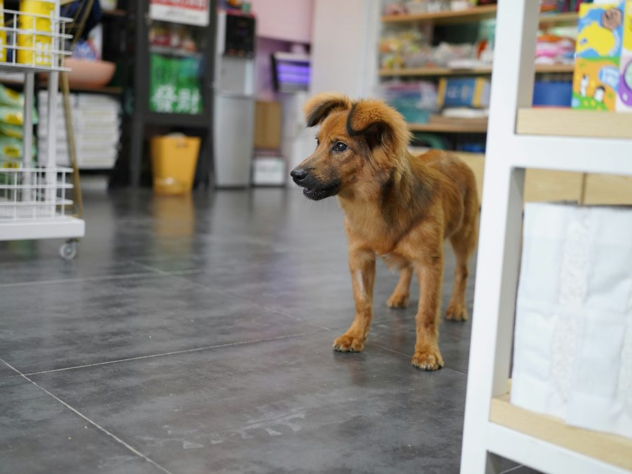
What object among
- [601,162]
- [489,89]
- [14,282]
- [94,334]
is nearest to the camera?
[601,162]

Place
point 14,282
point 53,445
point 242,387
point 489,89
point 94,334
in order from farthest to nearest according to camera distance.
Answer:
point 489,89 → point 14,282 → point 94,334 → point 242,387 → point 53,445

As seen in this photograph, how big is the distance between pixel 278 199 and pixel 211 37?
5.71 feet

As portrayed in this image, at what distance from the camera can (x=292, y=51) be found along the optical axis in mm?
8153

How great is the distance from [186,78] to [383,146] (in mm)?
5225

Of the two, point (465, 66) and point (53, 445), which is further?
point (465, 66)

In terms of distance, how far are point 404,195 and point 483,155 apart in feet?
13.6

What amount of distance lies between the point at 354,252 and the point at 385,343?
31cm

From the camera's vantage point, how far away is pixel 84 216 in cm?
444

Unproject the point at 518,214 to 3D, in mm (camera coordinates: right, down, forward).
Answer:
(281, -31, 1014)

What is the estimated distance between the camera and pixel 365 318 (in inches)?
84.0

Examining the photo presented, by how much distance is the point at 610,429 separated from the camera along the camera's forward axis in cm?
94

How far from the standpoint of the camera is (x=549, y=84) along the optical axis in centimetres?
543

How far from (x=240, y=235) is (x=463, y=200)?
200 cm

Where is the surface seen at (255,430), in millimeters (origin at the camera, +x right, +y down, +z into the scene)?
(-122, 391, 1463)

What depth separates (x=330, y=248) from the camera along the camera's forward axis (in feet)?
12.9

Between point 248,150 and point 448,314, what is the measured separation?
16.2 feet

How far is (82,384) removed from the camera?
5.48ft

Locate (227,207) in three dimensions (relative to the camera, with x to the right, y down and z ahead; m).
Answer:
(-0.67, -0.22, 5.49)

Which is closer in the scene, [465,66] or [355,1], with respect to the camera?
[465,66]

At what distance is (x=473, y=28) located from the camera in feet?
22.4

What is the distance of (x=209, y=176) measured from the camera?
7.04m

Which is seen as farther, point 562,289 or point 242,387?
point 242,387
